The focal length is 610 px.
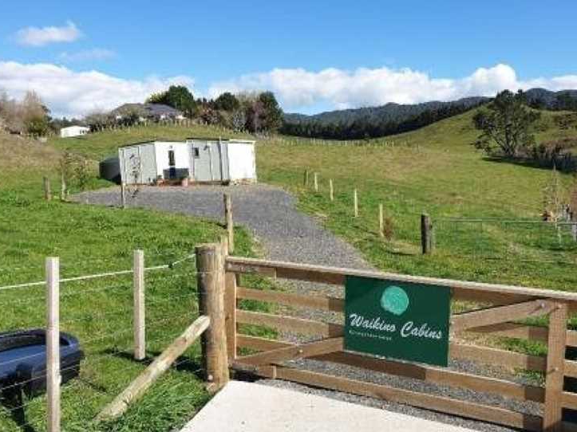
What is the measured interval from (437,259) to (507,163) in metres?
54.5

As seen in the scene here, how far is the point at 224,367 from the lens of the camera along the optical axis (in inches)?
310

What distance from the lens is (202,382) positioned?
7903 millimetres

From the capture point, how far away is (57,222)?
20.7m

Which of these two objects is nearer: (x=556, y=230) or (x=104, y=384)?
(x=104, y=384)

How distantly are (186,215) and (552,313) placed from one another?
2012cm

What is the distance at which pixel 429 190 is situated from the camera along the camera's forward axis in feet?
162

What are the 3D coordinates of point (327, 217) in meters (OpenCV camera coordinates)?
(1.71, 0.09, 26.71)

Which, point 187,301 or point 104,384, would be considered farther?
point 187,301

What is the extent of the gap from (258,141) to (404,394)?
71862mm

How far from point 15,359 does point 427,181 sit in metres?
52.0

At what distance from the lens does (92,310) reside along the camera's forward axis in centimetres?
1113

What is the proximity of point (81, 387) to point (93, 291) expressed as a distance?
4.69m

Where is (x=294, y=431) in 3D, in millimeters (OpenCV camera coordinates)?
(68, 2276, 6457)

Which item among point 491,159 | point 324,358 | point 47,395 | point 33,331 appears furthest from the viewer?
point 491,159

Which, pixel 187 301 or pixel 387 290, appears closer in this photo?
pixel 387 290

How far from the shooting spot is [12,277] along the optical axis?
43.3 ft

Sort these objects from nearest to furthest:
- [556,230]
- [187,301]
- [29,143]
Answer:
[187,301] → [556,230] → [29,143]

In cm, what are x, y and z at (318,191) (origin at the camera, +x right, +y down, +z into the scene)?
(190, -153, 3838)

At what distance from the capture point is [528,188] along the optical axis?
179ft

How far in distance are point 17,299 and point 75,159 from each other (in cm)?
3197

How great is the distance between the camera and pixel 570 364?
613cm

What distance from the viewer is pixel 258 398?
7.27 metres
